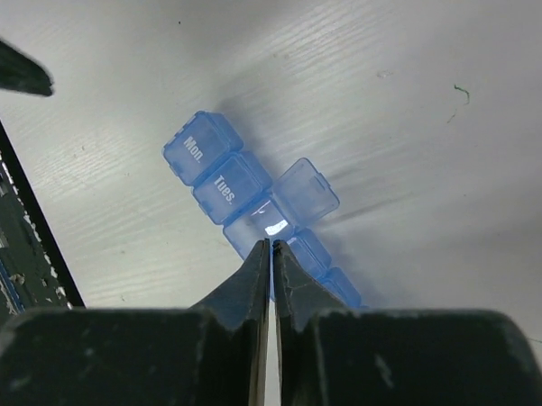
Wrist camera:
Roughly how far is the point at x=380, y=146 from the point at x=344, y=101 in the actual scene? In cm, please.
3.0 cm
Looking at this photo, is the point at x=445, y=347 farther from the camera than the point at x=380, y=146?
No
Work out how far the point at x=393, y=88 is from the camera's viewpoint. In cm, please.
17.4 cm
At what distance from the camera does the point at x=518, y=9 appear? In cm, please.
15.0 cm
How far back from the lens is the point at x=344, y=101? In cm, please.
18.4 cm
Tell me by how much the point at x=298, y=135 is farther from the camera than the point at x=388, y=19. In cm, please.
2.8 cm
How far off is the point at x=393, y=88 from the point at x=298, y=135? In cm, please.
5.4 cm
